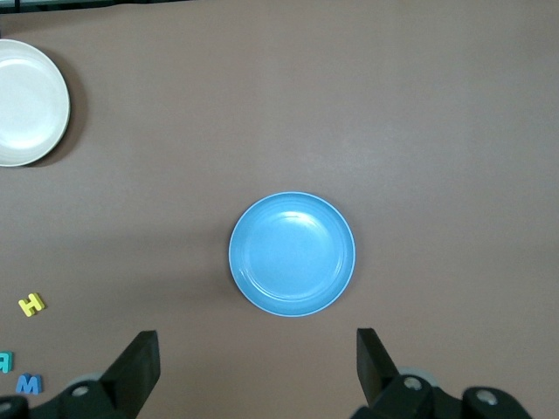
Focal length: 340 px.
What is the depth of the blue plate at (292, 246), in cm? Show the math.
Real size ≈ 19.7 cm
Edges: (229, 254), (355, 254)
Size in the image = 355 − 229 = 126 px
Depth = focal length × real size ÷ size in the image = 340 × 19.7 ÷ 126 = 53.2 cm
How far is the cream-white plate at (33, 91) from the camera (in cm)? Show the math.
Real size ≈ 17.7 cm
Edges: (34, 48), (34, 161)
Size in the image = 161 − 48 = 113 px
Depth = focal length × real size ÷ size in the image = 340 × 17.7 ÷ 113 = 53.3 cm
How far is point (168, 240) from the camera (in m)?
0.557
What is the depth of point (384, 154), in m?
0.541
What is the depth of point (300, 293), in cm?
54.5
